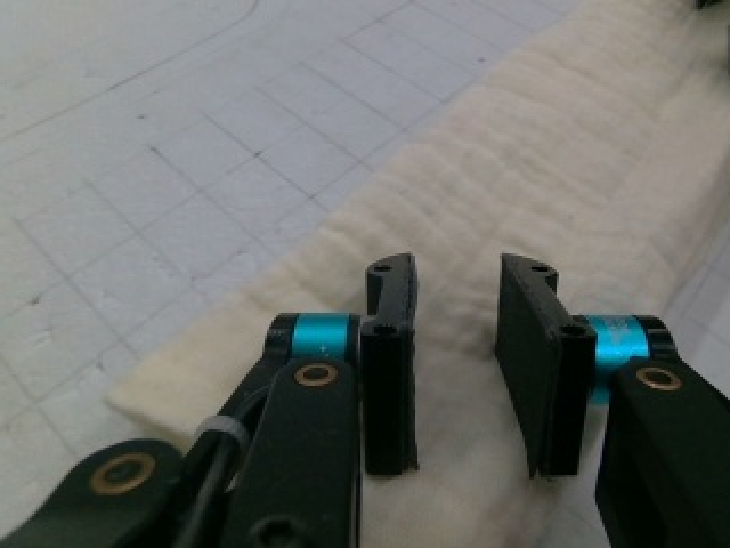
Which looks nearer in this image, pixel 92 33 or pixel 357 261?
pixel 357 261

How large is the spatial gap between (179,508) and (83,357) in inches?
2.92

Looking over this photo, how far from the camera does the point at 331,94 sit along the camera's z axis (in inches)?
6.53

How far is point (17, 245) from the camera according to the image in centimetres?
13.4

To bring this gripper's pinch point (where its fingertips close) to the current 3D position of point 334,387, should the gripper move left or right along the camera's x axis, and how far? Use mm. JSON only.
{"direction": "left", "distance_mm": 24}

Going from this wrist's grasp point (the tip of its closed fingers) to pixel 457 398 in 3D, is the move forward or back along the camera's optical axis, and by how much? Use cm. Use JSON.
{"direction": "back", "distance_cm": 2.0}

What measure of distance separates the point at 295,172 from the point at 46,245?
6.6 centimetres

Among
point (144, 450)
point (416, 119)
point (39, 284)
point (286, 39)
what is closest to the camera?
point (144, 450)

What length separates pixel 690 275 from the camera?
0.399 ft

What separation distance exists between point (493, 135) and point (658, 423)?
0.097m

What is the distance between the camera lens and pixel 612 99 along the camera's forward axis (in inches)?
6.17

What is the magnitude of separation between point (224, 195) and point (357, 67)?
0.228ft

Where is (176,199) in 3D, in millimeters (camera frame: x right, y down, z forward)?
(-52, -21, 142)

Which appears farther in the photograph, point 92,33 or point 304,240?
point 92,33

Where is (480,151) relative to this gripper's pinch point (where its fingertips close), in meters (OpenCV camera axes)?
(0.011, -0.040, 0.019)

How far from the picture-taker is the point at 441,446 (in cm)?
8.7

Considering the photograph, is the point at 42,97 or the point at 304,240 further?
the point at 42,97

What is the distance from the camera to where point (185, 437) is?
87mm

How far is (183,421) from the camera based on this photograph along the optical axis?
8.8 cm

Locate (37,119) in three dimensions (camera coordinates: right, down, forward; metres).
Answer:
(-0.099, -0.047, 0.159)

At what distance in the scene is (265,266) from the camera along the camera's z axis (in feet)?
0.419

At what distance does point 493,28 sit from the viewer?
188mm

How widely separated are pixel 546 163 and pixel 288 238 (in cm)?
7.3

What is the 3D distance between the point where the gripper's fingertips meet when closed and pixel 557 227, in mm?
33

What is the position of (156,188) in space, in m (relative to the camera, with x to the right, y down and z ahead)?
(-0.058, -0.024, 0.144)

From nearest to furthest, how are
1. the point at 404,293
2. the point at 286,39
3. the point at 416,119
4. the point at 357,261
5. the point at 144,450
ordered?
1. the point at 144,450
2. the point at 404,293
3. the point at 357,261
4. the point at 416,119
5. the point at 286,39

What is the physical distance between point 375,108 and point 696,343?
11.6cm
